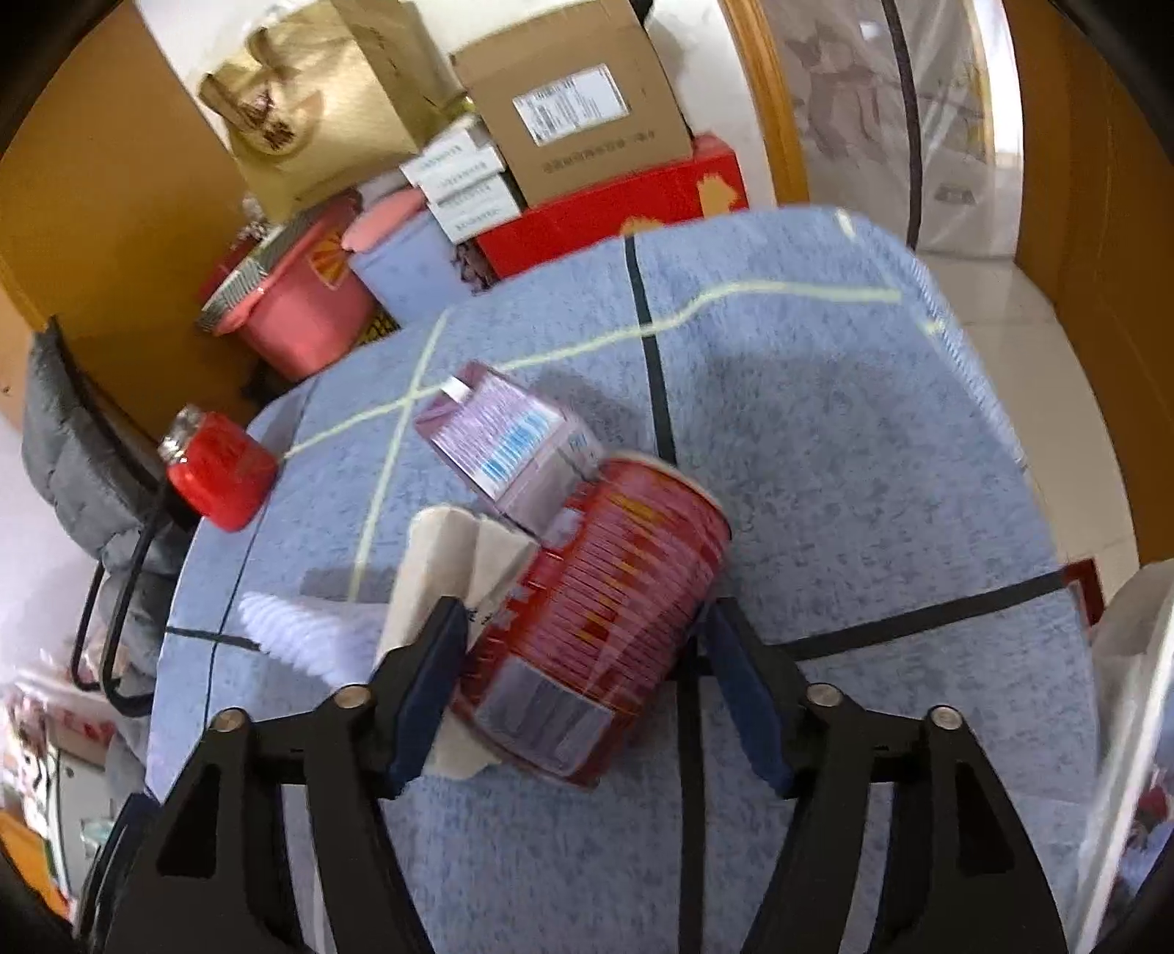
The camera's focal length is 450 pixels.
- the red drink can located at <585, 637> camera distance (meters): 0.099
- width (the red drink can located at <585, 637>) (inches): 1.8
